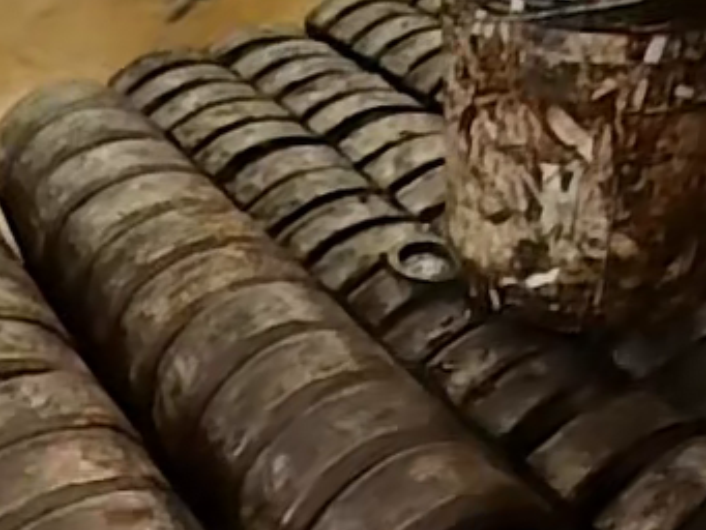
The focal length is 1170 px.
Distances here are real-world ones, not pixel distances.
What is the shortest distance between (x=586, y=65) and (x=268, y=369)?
0.377 m

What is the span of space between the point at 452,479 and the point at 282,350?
0.229 metres

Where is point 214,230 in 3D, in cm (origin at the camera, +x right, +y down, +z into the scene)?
(-14.3, -3.5, 122.2)

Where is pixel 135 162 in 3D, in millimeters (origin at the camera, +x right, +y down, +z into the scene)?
(-247, -116, 1350)

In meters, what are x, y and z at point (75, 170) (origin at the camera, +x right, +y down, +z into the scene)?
(-0.311, -0.105, 1.335)

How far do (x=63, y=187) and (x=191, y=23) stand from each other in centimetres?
93.2

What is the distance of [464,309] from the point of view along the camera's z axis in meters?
1.188

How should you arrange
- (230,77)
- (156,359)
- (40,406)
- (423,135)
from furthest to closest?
(230,77), (423,135), (156,359), (40,406)

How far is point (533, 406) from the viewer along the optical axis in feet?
3.430

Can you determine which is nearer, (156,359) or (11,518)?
(11,518)

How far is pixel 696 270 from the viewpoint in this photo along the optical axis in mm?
1126

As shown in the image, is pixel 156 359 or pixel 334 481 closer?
pixel 334 481

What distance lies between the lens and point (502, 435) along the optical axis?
105.3 cm

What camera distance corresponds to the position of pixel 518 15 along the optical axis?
96.0cm

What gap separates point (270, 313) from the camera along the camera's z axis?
1.099 m

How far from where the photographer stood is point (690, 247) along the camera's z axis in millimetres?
1100

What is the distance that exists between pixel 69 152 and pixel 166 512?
1.829 ft

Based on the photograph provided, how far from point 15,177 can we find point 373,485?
72.9 centimetres

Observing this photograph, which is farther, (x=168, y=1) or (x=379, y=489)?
(x=168, y=1)

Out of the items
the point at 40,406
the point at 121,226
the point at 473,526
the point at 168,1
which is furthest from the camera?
the point at 168,1

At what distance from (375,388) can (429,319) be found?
190mm

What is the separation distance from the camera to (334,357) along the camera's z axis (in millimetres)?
1036

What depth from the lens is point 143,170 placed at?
4.366 feet
